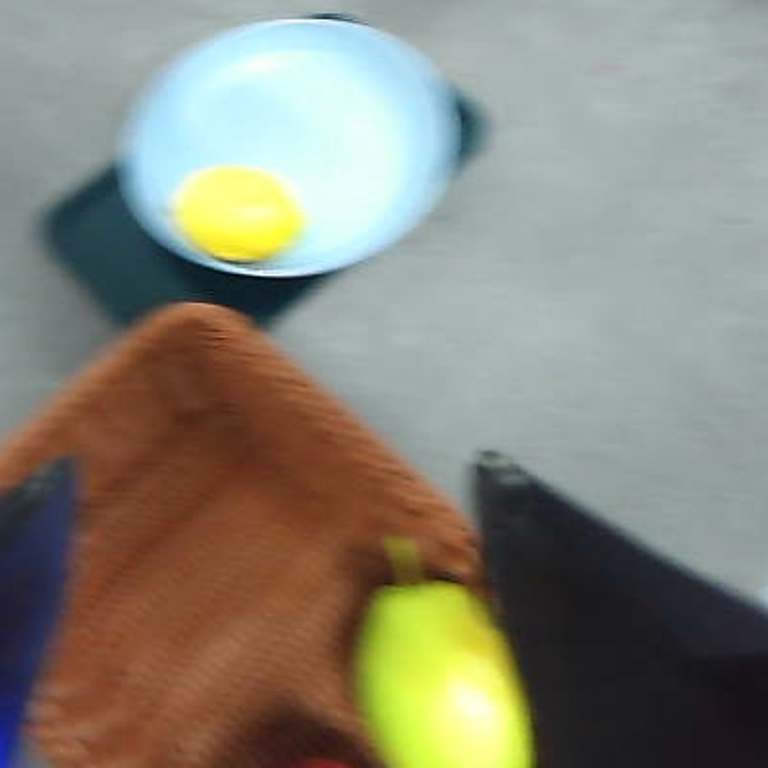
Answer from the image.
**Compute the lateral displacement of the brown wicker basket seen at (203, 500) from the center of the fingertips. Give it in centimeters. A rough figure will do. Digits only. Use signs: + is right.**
-4

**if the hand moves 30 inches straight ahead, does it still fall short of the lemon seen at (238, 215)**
No

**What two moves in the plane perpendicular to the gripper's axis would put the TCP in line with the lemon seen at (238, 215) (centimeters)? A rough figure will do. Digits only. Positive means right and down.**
-2, 5

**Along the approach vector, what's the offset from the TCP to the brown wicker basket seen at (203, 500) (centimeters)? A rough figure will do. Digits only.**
29

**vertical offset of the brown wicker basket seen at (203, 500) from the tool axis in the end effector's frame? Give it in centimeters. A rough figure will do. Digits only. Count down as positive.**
19

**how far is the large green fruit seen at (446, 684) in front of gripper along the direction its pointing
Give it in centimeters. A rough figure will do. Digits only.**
16

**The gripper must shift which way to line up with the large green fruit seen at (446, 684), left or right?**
right

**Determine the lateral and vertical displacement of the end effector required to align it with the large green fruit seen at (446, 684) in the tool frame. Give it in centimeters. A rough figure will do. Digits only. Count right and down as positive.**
7, 19

